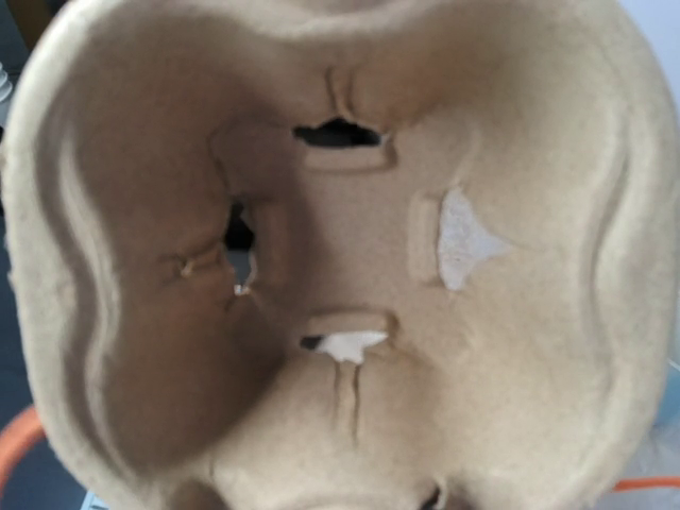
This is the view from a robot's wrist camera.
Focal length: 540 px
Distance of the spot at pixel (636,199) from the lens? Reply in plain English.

That's 7.3 centimetres.

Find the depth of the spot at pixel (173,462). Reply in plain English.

It's roughly 9.4 centimetres from the lens.

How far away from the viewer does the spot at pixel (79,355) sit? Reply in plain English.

Looks like 8.1 centimetres.

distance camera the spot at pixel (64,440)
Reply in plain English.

That's 8.0 centimetres.

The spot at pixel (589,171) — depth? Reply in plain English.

Somewhere near 7.7 centimetres.

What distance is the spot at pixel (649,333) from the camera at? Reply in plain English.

About 7.5 centimetres from the camera.

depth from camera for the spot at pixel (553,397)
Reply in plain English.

I'd estimate 8.7 centimetres.

